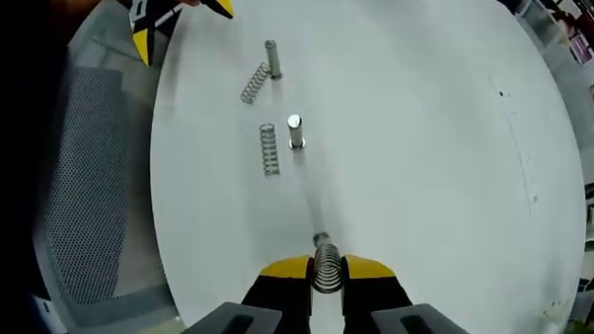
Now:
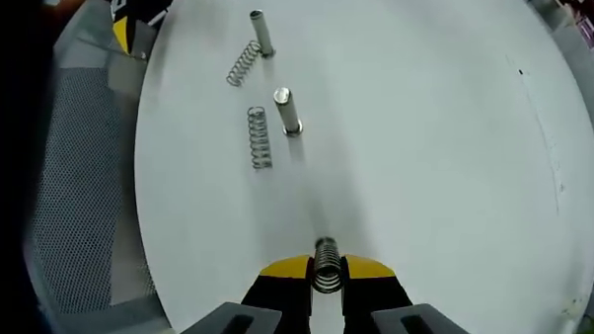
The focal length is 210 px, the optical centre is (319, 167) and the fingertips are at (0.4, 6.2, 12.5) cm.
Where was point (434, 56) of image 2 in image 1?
[421, 80]
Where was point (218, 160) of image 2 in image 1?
[233, 167]
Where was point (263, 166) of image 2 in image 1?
[272, 173]
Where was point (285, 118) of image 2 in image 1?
[293, 136]
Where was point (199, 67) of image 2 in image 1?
[213, 82]
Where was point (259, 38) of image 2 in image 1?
[271, 63]
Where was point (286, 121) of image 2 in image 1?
[293, 137]
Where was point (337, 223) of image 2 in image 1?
[334, 228]
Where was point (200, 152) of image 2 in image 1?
[216, 160]
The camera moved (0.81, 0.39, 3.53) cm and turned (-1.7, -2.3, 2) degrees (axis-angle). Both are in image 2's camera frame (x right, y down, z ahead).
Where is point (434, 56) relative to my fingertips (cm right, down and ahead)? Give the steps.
In image 1: (421, 80)
Lens distortion: too large to triangulate
Depth ≈ 19.4 cm
Right of the camera ≈ 13.5 cm
Down from the camera ≈ -13.0 cm
Offset = (right, down, depth) − fingertips = (13.5, -13.0, 19.4) − (0.4, 6.2, 12.5) = (13.1, -19.2, 6.9) cm
Between the fingers? no
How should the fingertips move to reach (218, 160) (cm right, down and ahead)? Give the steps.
In image 1: (233, 167)
Lens distortion: too large to triangulate
Depth ≈ 16.8 cm
Right of the camera ≈ -8.8 cm
Down from the camera ≈ -0.6 cm
Offset = (right, down, depth) − fingertips = (-8.8, -0.6, 16.8) − (0.4, 6.2, 12.5) = (-9.2, -6.8, 4.3) cm
Between the fingers? no
